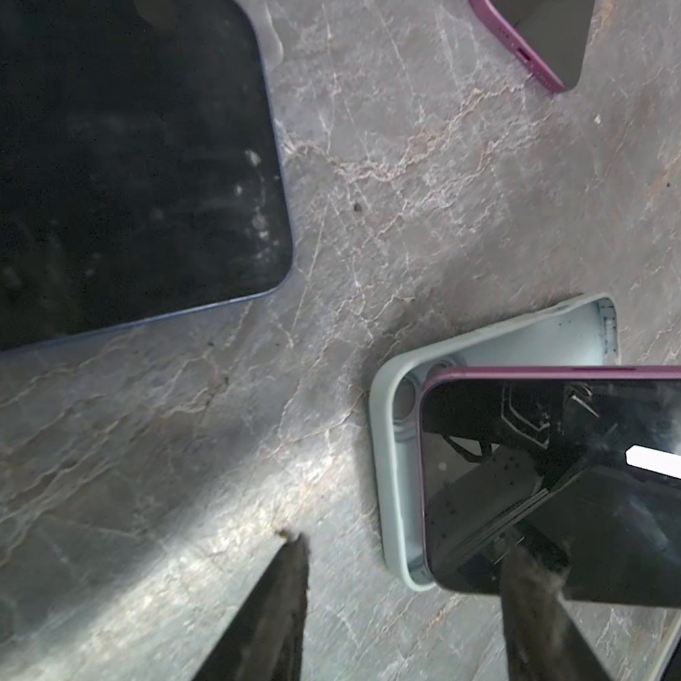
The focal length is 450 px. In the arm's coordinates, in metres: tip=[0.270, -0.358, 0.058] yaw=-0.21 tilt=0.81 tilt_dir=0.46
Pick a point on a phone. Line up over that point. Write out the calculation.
Phone: at (532, 441)
Where the gripper would land: (295, 495)
Error right in the picture: about 0.054 m
Error up in the picture: about 0.015 m
Picture right, in the arm's axes = (cos(yaw), sin(yaw)) = (cos(-0.21), sin(-0.21)) = (0.978, -0.208)
Picture up, in the arm's axes = (-sin(yaw), cos(yaw)) = (0.208, 0.978)
Move = error right * picture right + error up * picture up = 0.054 * (0.978, -0.208) + 0.015 * (0.208, 0.978) = (0.056, 0.003) m
New position = tip + move = (0.270, -0.358) + (0.056, 0.003) = (0.326, -0.355) m
Length of the move = sqrt(0.056^2 + 0.003^2) = 0.056 m
Lined up before the move (within 0.02 m)? 0.056 >= 0.02, so no
